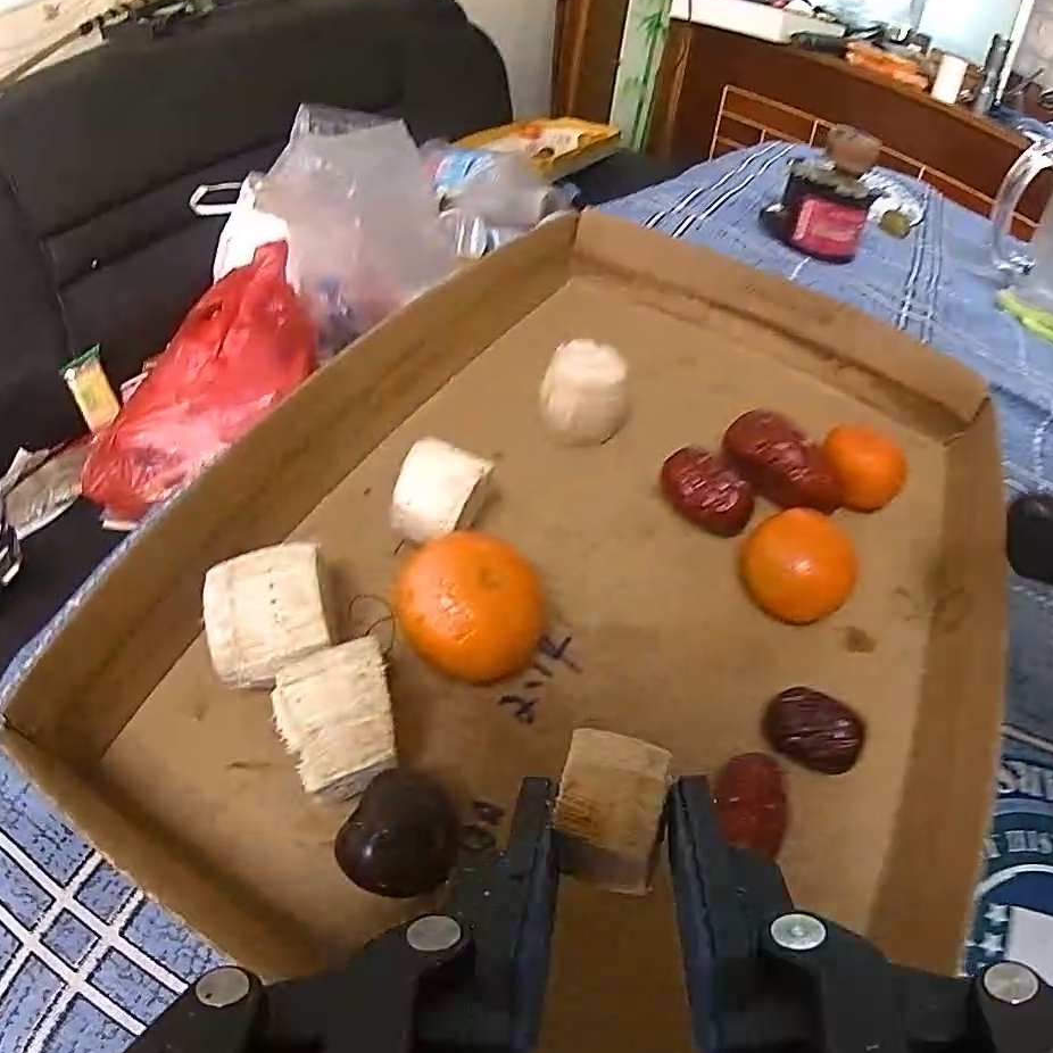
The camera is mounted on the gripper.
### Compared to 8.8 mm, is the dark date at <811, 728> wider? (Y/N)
Y

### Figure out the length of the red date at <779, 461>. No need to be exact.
The real-world length of the red date at <779, 461> comes to approximately 44 mm.

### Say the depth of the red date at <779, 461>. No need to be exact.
The red date at <779, 461> has a depth from the camera of 216 mm.

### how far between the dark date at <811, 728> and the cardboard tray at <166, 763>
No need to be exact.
The direct distance between the dark date at <811, 728> and the cardboard tray at <166, 763> works out to 162 mm.

